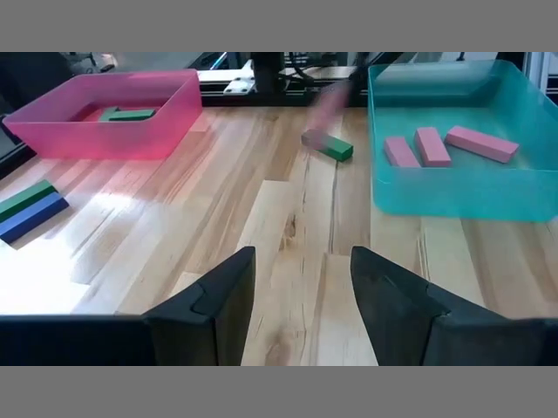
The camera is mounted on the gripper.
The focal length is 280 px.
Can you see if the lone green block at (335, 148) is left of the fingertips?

no

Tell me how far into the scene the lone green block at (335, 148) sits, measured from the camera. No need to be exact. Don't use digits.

three hundred eighty-one millimetres

